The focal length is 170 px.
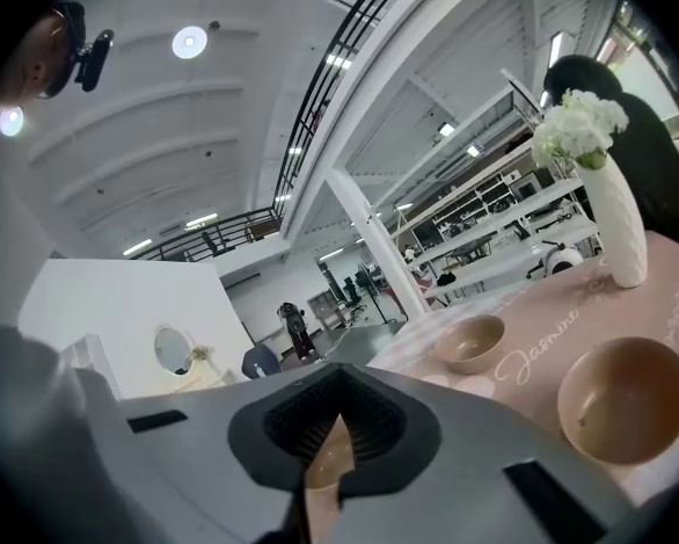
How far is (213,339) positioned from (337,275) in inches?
199.03

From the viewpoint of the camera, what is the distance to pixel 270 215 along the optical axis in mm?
4418

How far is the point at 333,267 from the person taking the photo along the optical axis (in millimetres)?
6520

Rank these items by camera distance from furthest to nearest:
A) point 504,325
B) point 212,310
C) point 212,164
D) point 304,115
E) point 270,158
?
point 270,158
point 212,164
point 304,115
point 212,310
point 504,325

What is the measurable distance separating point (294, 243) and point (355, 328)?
2.469 m

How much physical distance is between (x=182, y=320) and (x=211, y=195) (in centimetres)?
594.4

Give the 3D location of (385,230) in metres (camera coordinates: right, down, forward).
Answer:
(0.583, -0.536, 2.165)

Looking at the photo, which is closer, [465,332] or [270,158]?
[465,332]

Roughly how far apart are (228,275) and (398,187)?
148.97 inches

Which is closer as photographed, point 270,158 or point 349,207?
point 349,207

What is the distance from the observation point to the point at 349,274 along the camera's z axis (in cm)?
664.6

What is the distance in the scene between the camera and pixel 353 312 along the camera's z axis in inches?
232.27

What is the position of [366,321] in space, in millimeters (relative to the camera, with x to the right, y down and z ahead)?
(702, 1289, 4379)

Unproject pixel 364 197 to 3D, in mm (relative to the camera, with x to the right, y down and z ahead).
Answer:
(330, -995, 2233)

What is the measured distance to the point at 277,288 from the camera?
193.32 inches

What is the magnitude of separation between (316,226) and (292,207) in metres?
1.460

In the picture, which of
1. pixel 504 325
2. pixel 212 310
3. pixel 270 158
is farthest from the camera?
pixel 270 158

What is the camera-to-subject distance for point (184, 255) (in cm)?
340.1

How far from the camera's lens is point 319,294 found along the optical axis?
5415 mm

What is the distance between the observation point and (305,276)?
5.395 m

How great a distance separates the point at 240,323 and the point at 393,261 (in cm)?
207.7

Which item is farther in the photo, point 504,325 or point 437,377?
point 437,377

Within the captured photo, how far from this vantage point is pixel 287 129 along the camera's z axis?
187.14 inches
